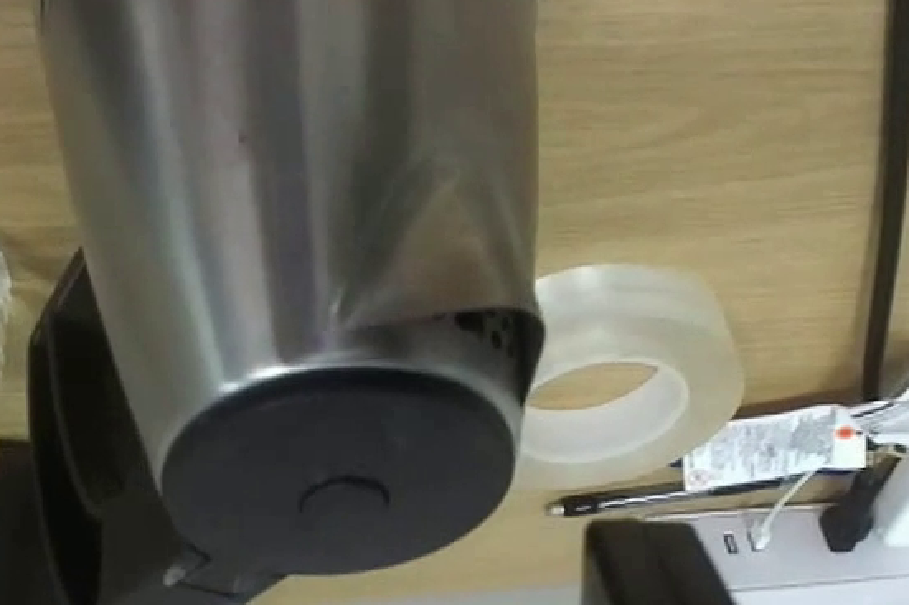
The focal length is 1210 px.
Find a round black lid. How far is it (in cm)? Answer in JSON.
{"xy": [342, 468], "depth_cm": 26.4}
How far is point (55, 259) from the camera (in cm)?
47.4
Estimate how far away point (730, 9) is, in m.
0.41
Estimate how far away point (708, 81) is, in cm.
43.9
